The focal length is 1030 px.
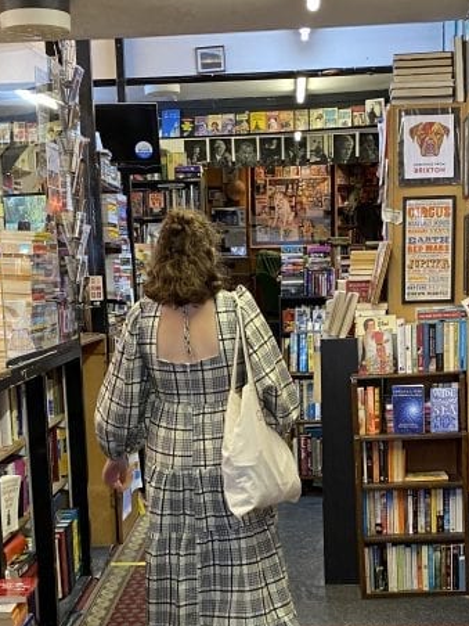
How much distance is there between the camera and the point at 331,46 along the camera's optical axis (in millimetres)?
9277

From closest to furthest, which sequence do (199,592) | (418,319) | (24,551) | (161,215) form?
(199,592), (24,551), (418,319), (161,215)

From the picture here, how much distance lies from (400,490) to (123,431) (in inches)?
78.7

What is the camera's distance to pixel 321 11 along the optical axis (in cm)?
570

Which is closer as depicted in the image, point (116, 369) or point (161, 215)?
point (116, 369)

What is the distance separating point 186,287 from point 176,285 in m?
0.03

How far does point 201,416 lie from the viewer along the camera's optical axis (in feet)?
11.0

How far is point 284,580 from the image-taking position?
11.2ft

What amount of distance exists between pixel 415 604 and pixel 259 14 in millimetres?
3166

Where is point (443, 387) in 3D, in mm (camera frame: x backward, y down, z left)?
(-5005, 365, -1024)

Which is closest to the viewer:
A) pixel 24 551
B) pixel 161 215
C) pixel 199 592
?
pixel 199 592

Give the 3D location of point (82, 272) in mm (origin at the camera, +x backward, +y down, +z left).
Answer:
(-5393, -201, 785)

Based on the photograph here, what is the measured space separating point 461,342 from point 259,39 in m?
5.06

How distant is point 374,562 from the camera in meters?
4.98

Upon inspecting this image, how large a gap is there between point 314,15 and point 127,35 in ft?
3.50

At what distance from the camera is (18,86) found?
4.61m

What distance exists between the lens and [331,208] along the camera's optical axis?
870 centimetres

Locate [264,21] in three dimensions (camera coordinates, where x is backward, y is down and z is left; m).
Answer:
(-5.87, -1.57, -0.17)

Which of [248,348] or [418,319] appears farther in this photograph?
[418,319]

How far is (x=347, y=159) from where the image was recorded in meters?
8.70

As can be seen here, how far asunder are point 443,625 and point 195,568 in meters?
1.67

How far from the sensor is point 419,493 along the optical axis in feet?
16.5

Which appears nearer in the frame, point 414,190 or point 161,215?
point 414,190
